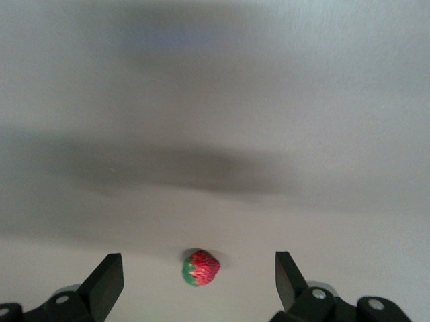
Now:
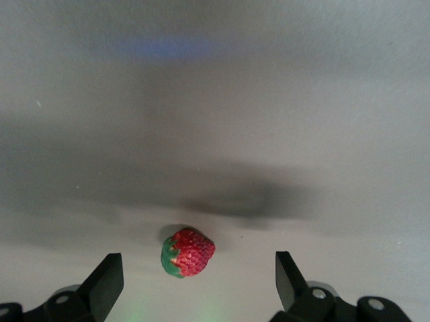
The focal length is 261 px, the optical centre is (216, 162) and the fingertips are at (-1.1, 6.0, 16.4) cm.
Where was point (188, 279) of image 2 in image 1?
[202, 287]
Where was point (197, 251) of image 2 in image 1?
[208, 267]
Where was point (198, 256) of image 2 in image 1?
[209, 270]
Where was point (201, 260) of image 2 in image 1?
[211, 273]
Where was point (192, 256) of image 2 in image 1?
[205, 270]
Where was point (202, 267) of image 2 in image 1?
[211, 279]
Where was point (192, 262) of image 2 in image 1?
[205, 274]
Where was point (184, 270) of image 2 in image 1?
[199, 280]
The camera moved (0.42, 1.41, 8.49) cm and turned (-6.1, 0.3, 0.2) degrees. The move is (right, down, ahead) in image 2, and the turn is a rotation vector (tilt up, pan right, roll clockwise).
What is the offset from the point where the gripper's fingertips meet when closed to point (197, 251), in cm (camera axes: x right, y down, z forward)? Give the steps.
Match in image 1: (208, 267)
Lens distortion: small
Corrected for the turn = (208, 267) rotated by (6.1, -0.3, -0.2) degrees = (207, 236)
Shift in y = 236 - 251 = -15 px
Pixels from centre = 236 - 162 = 74 px
Depth = (focal length * move down - pixels from centre * move ahead) / shift = (261 * 1.41 - 74 * 8.49) / (-15) = (368.01 - 628.26) / (-15) = -260.25 / (-15) = 17.4 cm
Right of the camera = (x - centre x) * depth / focal length = (197 - 216) * 17.4 / 261 = -1.3 cm
Down from the camera = (y - centre y) * depth / focal length = (251 - 162) * 17.4 / 261 = 5.9 cm
Offset = (right, down, depth) - fingertips = (-1.3, 5.9, 17.4) - (-1.1, 6.0, 16.4) = (-0.2, -0.1, 1.0) cm
Between the fingers? maybe
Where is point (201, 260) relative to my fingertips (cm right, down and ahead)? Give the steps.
Match in image 1: (211, 273)
Lens distortion: small
Corrected for the turn = (211, 273) rotated by (6.1, -0.3, -0.2) degrees = (210, 242)
Shift in y = 242 - 260 = -18 px
Pixels from centre = 242 - 162 = 80 px
Depth = (focal length * move down - pixels from centre * move ahead) / shift = (261 * 1.41 - 80 * 8.49) / (-18) = (368.01 - 679.2) / (-18) = -311.19 / (-18) = 17.3 cm
Right of the camera = (x - centre x) * depth / focal length = (201 - 216) * 17.3 / 261 = -1.0 cm
Down from the camera = (y - centre y) * depth / focal length = (260 - 162) * 17.3 / 261 = 6.5 cm
Offset = (right, down, depth) - fingertips = (-1.0, 6.5, 17.3) - (-1.1, 6.0, 16.4) = (0.1, 0.5, 0.9) cm
Between the fingers? maybe
